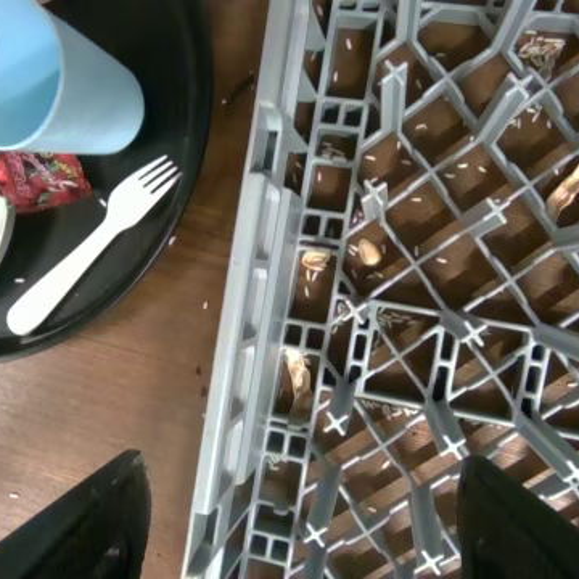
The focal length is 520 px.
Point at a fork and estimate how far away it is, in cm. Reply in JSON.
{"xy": [150, 182], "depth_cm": 33.9}
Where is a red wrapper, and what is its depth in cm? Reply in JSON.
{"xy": [39, 179], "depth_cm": 33.5}
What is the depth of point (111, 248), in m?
0.350
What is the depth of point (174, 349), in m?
0.349
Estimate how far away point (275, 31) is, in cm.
23.2
